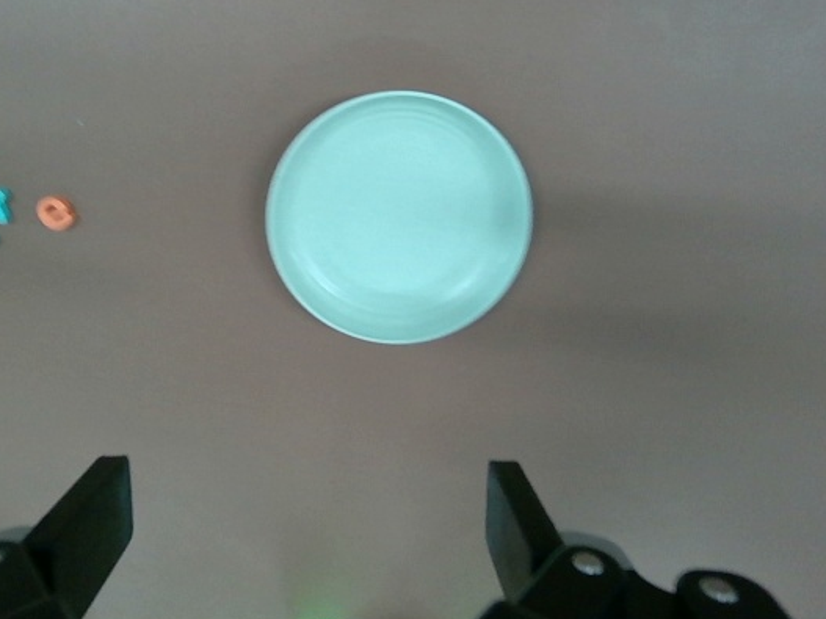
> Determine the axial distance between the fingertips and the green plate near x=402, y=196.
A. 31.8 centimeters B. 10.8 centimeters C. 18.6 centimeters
A
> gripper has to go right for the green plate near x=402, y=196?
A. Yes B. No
A
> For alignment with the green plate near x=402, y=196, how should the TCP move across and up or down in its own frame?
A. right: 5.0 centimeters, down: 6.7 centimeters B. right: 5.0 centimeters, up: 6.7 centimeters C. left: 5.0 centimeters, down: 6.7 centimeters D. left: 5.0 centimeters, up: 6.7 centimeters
B
